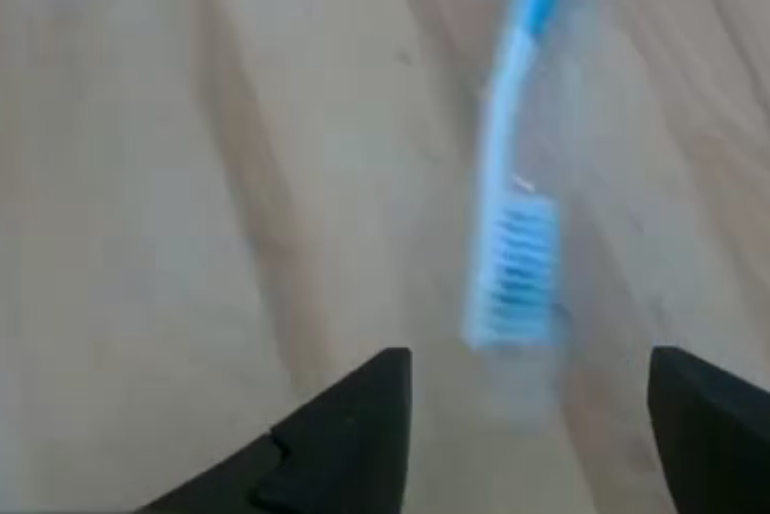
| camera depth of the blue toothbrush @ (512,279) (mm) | 137 |
